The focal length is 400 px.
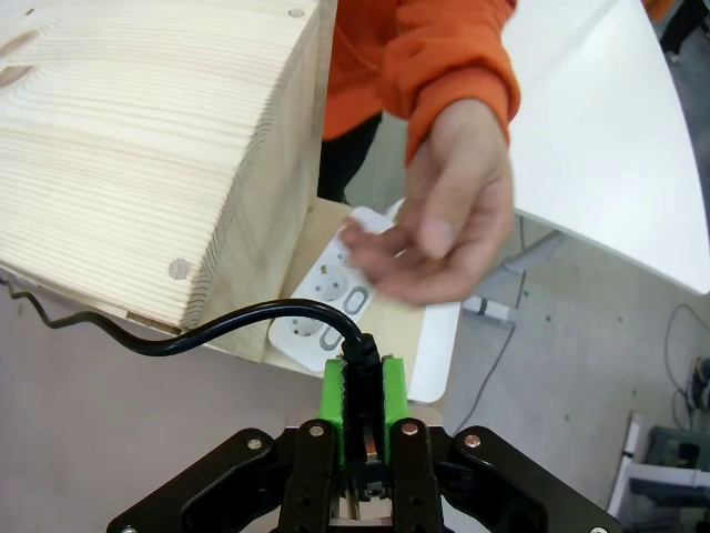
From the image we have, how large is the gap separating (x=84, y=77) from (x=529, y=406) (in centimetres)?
158.9

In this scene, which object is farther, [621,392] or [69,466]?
[621,392]

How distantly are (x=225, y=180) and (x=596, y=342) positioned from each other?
1749mm

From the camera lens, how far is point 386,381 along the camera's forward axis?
4.90 inches

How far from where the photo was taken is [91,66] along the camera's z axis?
0.499 ft

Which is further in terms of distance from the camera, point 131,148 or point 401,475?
point 131,148

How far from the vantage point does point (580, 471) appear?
4.428 ft

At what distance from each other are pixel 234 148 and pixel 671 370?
7.102 ft

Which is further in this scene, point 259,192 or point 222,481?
point 259,192

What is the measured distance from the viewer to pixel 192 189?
0.469ft

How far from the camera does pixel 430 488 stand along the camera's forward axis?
0.080 metres

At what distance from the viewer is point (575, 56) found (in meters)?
0.721

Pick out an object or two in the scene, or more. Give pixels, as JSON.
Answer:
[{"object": "cord", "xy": [223, 331]}]

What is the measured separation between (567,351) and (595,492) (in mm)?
650

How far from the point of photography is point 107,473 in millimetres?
381

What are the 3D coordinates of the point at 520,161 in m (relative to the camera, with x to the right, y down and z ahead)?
(0.261, -0.184, 0.601)

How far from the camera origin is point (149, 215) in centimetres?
13.8

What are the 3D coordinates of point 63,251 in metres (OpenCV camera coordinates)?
(-0.118, -0.009, 0.129)
